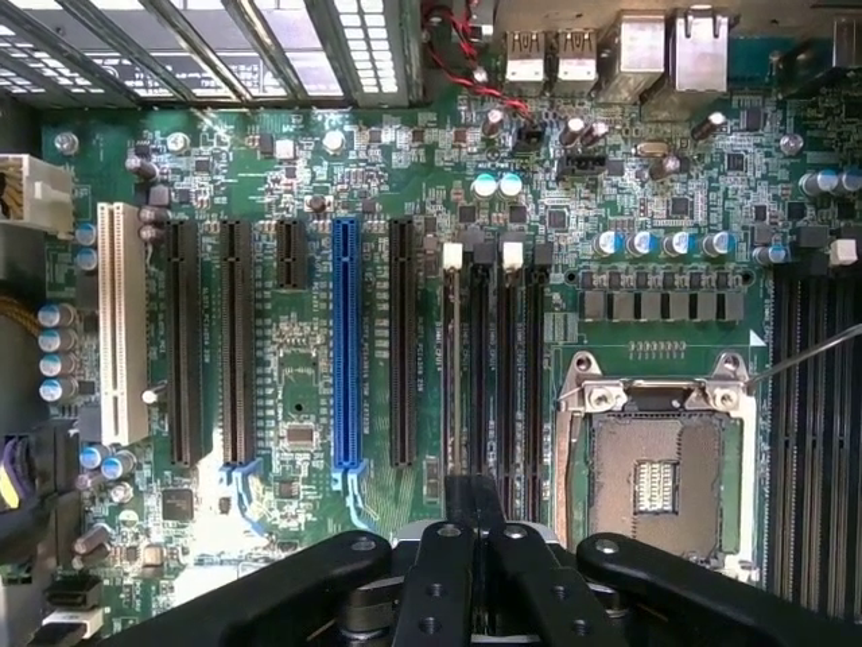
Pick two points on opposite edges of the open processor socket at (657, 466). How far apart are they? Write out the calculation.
Physical span ≈ 7.7 cm
Endpoints: (555, 466), (756, 466)
Span in pixels = 756 - 555 = 201 px
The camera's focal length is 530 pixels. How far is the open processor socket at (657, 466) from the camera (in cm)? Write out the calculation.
Distance = focal length * physical span / span in pixels = 530 * 7.7 / 201 = 20.3 cm
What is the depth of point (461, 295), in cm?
19.5
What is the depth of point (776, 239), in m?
0.20
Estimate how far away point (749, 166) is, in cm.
19.7
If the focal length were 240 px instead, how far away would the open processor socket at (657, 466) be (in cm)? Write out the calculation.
Distance = focal length * physical span / span in pixels = 240 * 7.7 / 201 = 9.2 cm
